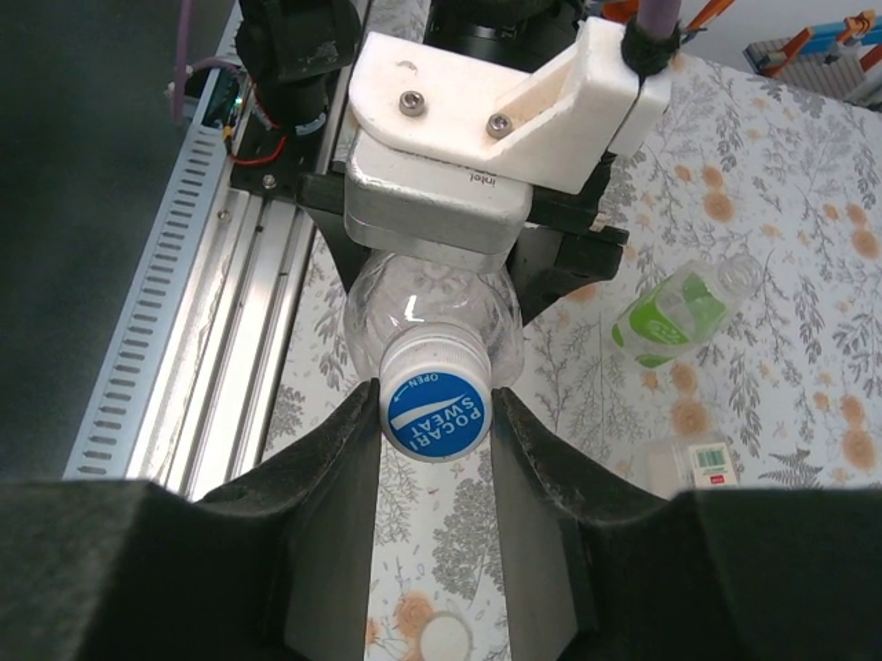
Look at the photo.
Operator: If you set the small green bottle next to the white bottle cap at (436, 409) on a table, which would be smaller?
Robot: The white bottle cap
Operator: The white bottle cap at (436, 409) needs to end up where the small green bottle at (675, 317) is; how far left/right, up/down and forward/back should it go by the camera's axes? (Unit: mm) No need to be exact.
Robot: Right by 186 mm, up by 29 mm and forward by 294 mm
